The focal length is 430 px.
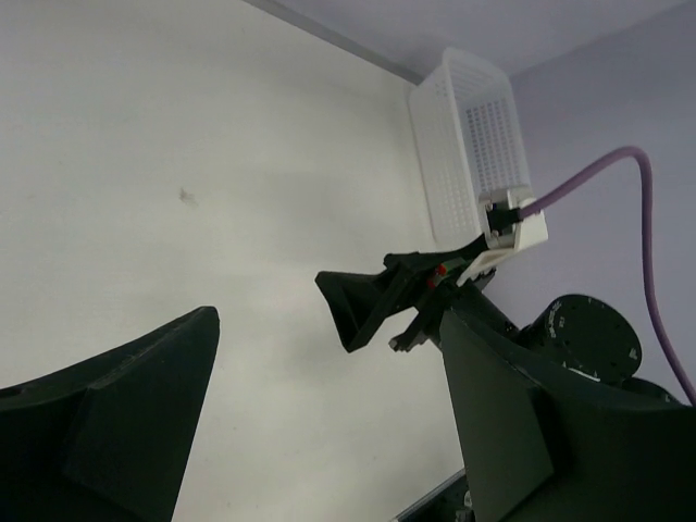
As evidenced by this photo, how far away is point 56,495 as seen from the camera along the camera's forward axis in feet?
0.23

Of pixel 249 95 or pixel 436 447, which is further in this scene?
pixel 436 447

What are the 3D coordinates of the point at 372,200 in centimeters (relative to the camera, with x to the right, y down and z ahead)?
(4.4, -10.2, 64.9)

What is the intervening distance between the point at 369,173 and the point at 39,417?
0.62 m

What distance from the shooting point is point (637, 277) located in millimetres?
734

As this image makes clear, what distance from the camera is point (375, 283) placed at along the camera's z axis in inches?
12.50

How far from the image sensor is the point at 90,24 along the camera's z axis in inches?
15.37

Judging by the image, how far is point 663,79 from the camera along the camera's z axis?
698 mm

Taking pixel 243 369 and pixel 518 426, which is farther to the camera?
pixel 243 369

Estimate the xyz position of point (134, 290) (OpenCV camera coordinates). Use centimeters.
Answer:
(-19.2, 2.2, 38.9)

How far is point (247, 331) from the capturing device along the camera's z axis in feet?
1.53

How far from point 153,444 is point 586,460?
3.57 inches

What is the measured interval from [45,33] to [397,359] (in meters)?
0.56

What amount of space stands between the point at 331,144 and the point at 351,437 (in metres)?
0.40

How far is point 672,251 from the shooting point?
69.8 centimetres

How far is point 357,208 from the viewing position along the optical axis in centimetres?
62.2

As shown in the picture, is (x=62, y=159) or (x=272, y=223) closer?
(x=62, y=159)
